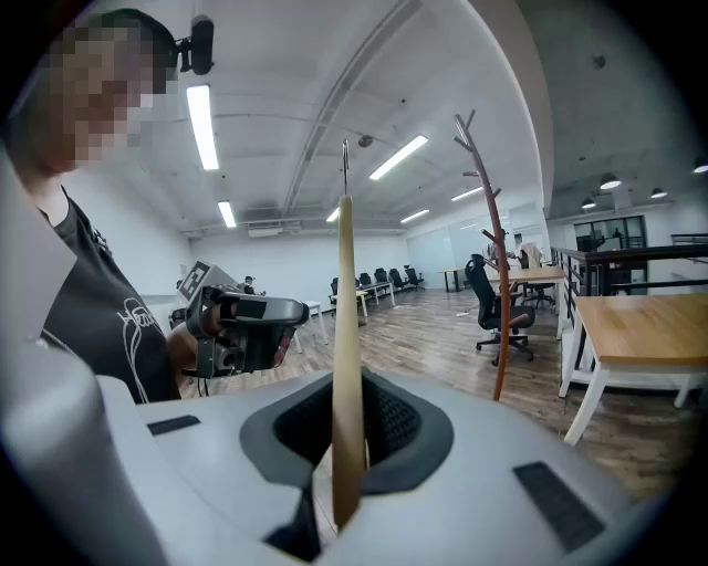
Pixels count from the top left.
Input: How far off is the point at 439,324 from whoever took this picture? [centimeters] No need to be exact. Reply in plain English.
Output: The estimated depth of the point at 439,324 from the camera is 272 cm.
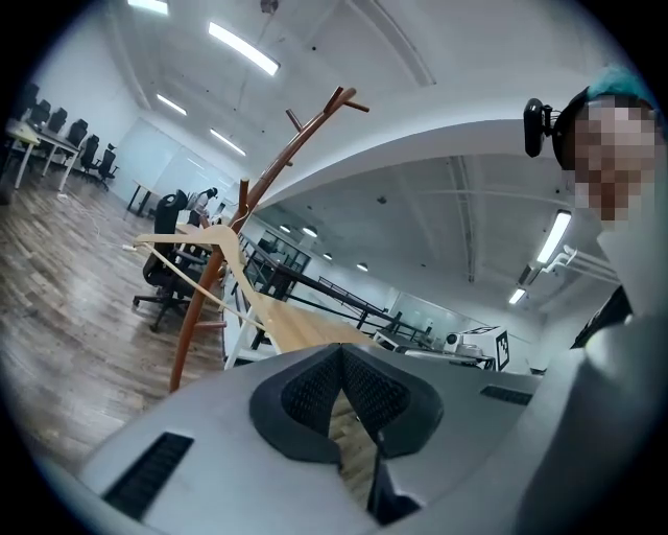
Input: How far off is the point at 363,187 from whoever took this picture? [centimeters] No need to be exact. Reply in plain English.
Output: The estimated depth of the point at 363,187 from the camera is 330 cm.
